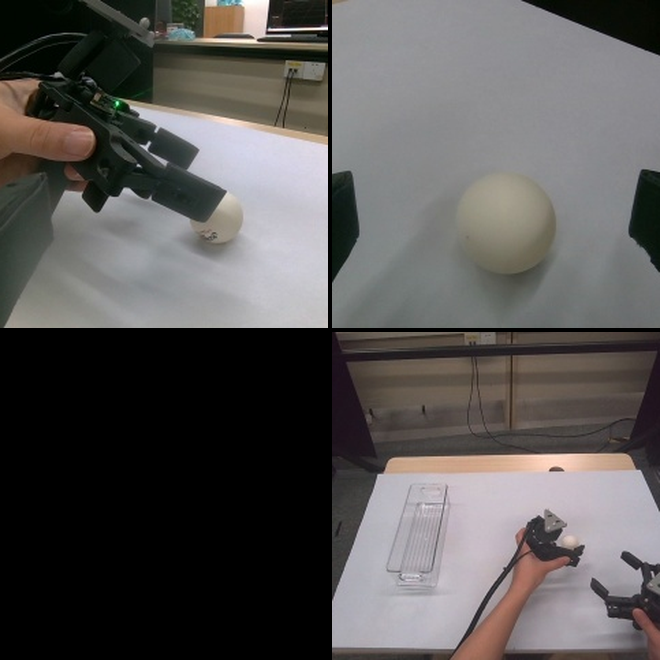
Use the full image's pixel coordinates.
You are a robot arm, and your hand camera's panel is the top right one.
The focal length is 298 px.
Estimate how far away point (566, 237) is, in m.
0.14
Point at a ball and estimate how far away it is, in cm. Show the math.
Location: (506, 221)
Edges: (505, 172), (505, 273)
Apparent size = 273 - 172 = 101 px
Real size ≈ 3.9 cm
Depth = focal length × real size / apparent size = 298 × 3.9 / 101 = 11.5 cm
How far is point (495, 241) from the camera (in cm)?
10.6
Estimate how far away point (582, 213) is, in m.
0.15
